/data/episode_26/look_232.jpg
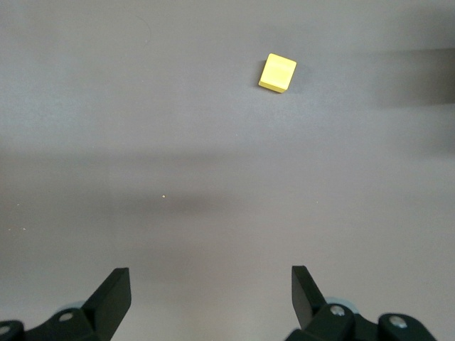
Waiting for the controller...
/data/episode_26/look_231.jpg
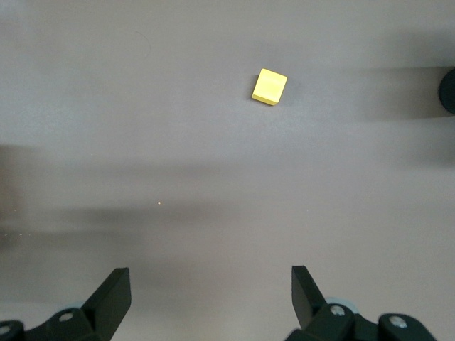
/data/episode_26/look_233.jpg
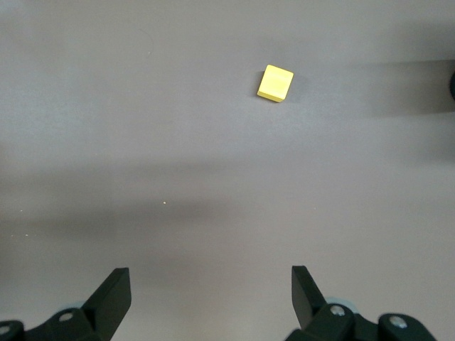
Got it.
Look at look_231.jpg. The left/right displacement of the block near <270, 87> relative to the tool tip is 90 millimetres to the right.
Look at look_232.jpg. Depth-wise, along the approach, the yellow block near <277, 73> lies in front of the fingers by 337 millimetres.
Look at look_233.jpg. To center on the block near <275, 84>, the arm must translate right.
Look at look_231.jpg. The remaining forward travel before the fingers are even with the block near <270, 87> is 365 millimetres.
